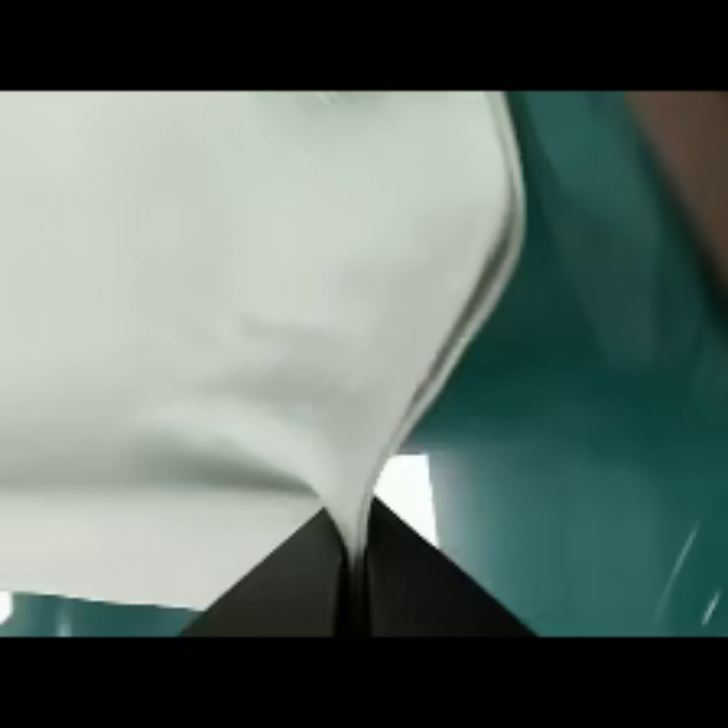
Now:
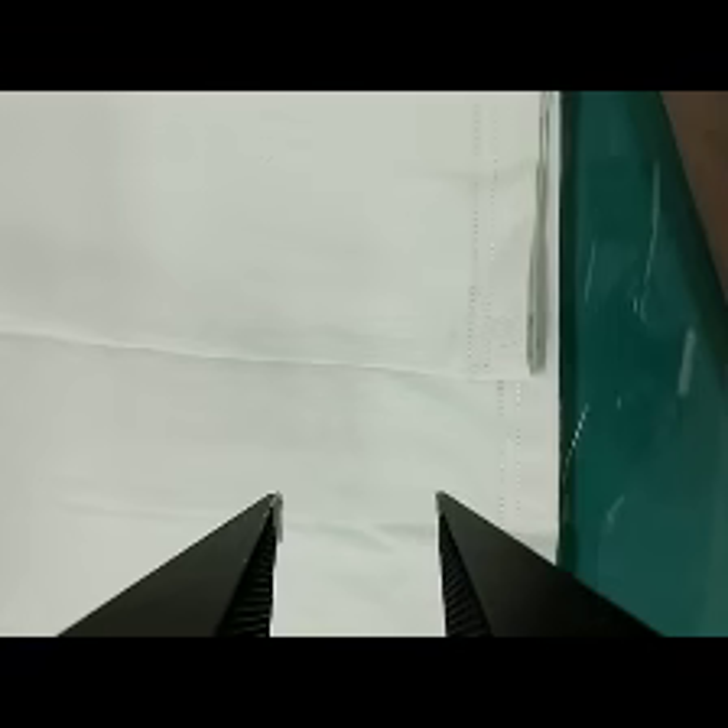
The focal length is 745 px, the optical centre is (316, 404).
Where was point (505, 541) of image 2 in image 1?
on the gripper
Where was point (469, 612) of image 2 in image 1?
on the gripper
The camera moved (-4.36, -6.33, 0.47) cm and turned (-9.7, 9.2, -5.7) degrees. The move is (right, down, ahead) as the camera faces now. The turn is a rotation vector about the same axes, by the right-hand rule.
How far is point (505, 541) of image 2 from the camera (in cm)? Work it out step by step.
Same point in image 1: it moves with the camera, so can't triangulate
Depth ≈ 13.8 cm
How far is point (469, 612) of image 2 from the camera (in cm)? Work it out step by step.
Same point in image 1: it moves with the camera, so can't triangulate
Depth ≈ 13.8 cm
